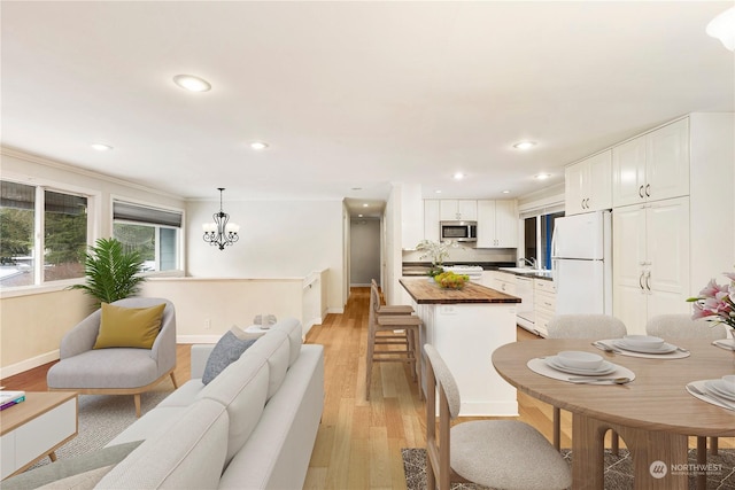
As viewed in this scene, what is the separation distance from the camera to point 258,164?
14.0ft

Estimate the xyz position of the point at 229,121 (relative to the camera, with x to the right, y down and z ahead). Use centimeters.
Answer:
(-107, -96, 281)

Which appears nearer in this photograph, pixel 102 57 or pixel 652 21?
pixel 652 21

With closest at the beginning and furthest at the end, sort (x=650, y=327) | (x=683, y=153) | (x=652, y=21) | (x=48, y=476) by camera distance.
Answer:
(x=48, y=476) < (x=652, y=21) < (x=650, y=327) < (x=683, y=153)

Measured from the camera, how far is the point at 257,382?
54.1 inches

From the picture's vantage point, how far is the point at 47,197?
422 centimetres

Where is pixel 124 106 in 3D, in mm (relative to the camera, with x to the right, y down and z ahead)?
(-1687, -965, 2521)

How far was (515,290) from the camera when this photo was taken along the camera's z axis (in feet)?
18.9

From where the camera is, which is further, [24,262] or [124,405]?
[24,262]

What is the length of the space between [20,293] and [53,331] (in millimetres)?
623

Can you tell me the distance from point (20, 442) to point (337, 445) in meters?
1.64

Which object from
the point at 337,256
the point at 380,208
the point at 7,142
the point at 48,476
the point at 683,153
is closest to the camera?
the point at 48,476

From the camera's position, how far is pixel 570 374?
4.58ft

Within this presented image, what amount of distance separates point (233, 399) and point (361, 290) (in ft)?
32.2

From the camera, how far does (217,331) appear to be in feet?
16.2

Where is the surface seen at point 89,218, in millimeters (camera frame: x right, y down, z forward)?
(-3710, -352, 4836)

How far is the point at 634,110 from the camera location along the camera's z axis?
8.56ft

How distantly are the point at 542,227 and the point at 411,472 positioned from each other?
17.8 feet

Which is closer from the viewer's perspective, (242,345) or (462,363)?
(242,345)

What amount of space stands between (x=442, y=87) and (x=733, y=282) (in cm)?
168

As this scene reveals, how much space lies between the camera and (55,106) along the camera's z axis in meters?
2.54

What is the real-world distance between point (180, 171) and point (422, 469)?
4.35 metres

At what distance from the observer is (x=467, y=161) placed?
4.08 metres
